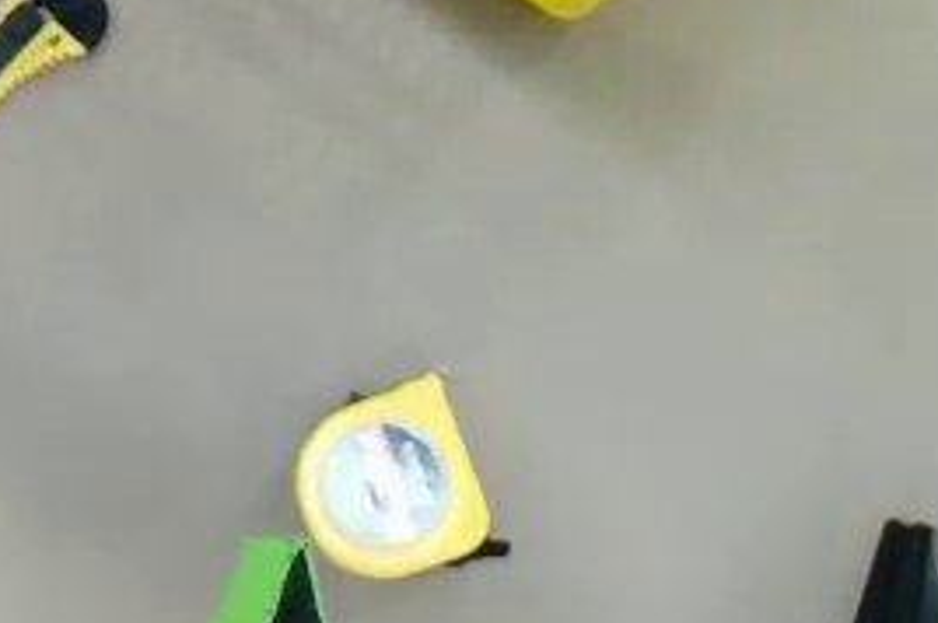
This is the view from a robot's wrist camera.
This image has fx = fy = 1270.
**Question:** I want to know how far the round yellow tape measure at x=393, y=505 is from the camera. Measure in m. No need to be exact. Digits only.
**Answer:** 0.39

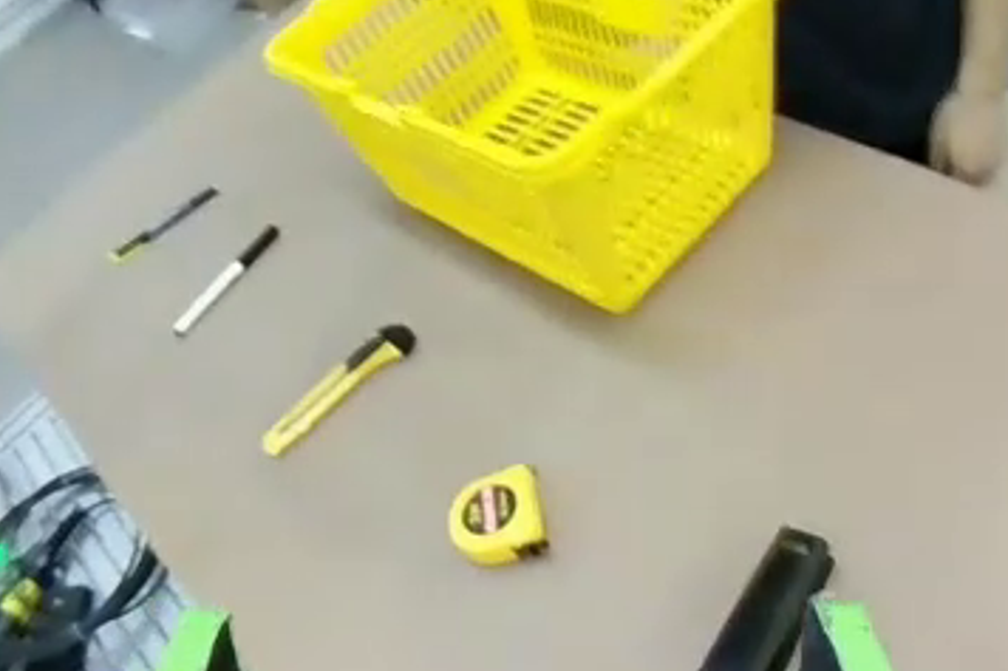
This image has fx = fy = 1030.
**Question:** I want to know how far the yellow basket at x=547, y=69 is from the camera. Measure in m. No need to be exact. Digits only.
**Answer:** 0.94

